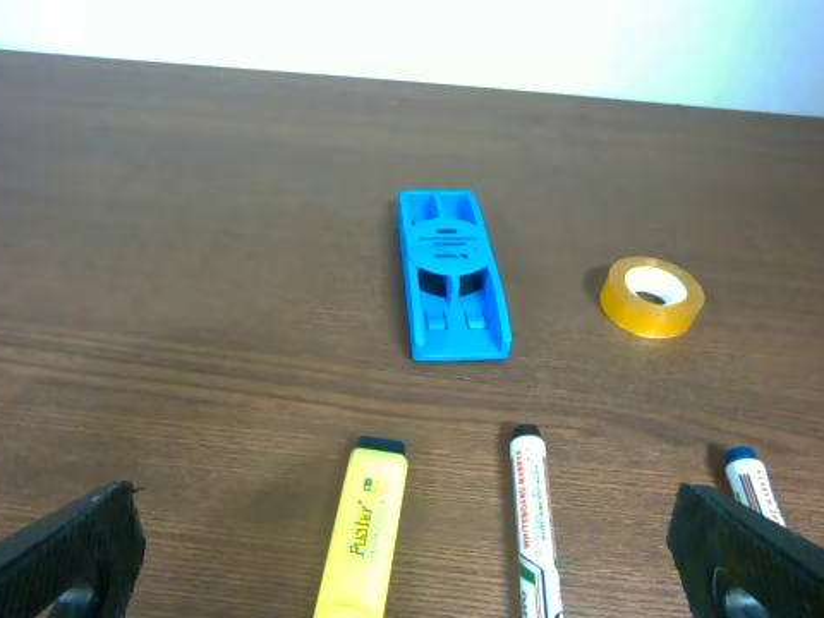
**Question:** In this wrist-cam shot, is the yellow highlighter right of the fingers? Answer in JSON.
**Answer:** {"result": false}

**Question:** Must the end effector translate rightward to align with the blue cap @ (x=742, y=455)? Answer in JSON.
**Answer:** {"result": true}

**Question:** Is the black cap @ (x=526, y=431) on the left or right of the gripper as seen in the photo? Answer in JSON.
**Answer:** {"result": "right"}

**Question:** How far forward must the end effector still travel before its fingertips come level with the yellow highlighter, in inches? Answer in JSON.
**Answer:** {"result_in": 3.5}

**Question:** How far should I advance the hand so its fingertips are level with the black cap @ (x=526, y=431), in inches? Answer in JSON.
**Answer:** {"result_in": 5.6}

